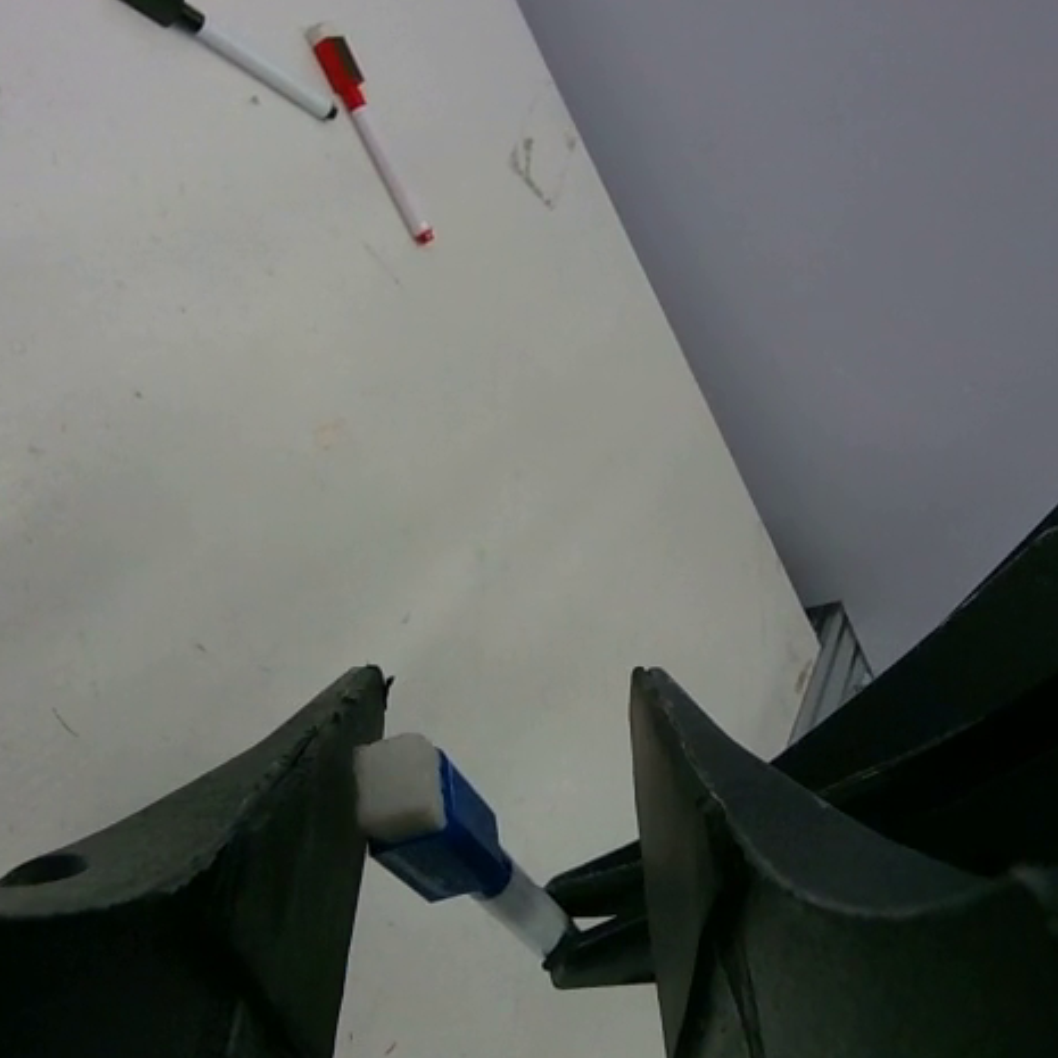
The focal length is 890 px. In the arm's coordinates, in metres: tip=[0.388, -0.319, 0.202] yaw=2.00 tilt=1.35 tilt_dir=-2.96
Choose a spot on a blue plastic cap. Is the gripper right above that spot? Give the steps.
Blue plastic cap: pixel (458, 861)
Where the gripper would land: (47, 771)
Error right in the picture: about -0.017 m, after correcting for the viewing angle (in raw pixels, the point is right of the landing spot)
Error up in the picture: about -0.031 m
Picture right, in the arm's axes = (cos(yaw), sin(yaw)) = (cos(2.00), sin(2.00)) = (-0.416, 0.909)
Picture up, in the arm's axes = (-sin(yaw), cos(yaw)) = (-0.909, -0.416)
Move = error right * picture right + error up * picture up = -0.017 * (-0.416, 0.909) + (-0.031) * (-0.909, -0.416) = (0.035, -0.003) m
New position = tip + move = (0.388, -0.319) + (0.035, -0.003) = (0.423, -0.322) m
Distance to move = sqrt(0.035^2 + (-0.003)^2) = 0.035 m
Lined up (within 0.02 m)? 0.035 >= 0.02, so no
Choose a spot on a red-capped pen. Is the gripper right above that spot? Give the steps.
Red-capped pen: pixel (333, 53)
Where the gripper would land: (47, 771)
Error right in the picture: about 0.052 m
Error up in the picture: about 0.339 m
Picture right, in the arm's axes = (cos(yaw), sin(yaw)) = (cos(2.00), sin(2.00)) = (-0.416, 0.909)
Picture up, in the arm's axes = (-sin(yaw), cos(yaw)) = (-0.909, -0.416)
Move = error right * picture right + error up * picture up = 0.052 * (-0.416, 0.909) + 0.339 * (-0.909, -0.416) = (-0.330, -0.094) m
New position = tip + move = (0.388, -0.319) + (-0.330, -0.094) = (0.058, -0.413) m
Distance to move = sqrt((-0.330)^2 + (-0.094)^2) = 0.343 m
Lined up (within 0.02 m)? 0.343 >= 0.02, so no
